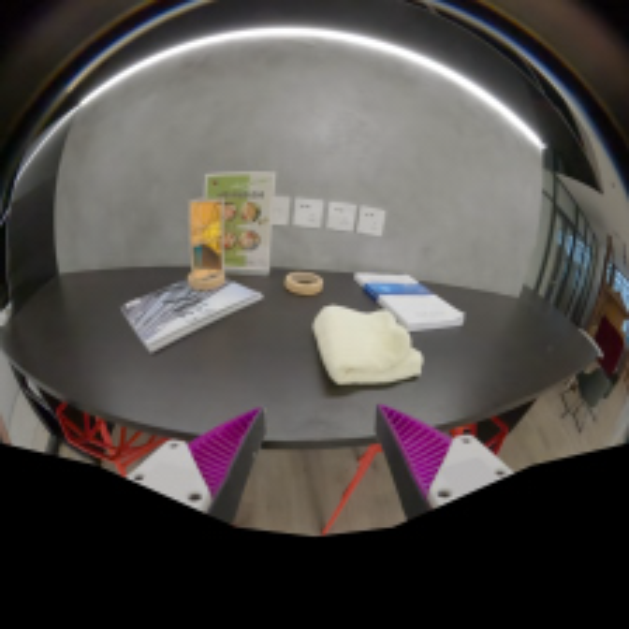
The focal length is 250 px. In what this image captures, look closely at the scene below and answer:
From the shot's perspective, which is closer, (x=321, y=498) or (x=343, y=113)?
(x=343, y=113)

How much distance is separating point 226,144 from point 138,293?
1.654 ft

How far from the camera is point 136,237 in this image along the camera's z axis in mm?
659

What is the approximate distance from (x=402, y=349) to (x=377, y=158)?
599 mm

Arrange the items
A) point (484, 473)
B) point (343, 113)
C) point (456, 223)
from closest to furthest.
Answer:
point (484, 473), point (343, 113), point (456, 223)

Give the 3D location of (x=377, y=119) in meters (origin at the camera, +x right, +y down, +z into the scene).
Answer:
(0.199, -0.617, 0.573)

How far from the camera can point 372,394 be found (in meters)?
0.35

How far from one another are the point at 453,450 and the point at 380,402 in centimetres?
26.8

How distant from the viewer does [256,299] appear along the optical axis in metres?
0.57

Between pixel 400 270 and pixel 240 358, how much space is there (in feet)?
2.15

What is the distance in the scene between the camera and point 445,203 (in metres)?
0.72

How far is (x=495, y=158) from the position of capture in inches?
24.65

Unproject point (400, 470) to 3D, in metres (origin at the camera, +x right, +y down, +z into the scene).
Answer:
(0.040, 0.073, 0.092)

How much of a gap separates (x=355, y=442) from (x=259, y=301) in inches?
15.57

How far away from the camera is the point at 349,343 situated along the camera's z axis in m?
0.40

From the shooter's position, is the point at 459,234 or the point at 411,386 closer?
the point at 411,386

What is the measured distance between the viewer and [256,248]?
0.70 meters

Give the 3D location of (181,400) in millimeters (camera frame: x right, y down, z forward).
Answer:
(-190, 122, 295)

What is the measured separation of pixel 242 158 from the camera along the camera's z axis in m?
0.60

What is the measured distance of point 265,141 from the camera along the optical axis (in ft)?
1.93

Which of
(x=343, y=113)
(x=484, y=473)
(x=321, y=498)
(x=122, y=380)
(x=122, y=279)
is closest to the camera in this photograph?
(x=484, y=473)

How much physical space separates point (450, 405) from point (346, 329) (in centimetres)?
22.6

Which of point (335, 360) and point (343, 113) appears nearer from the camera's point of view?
point (335, 360)
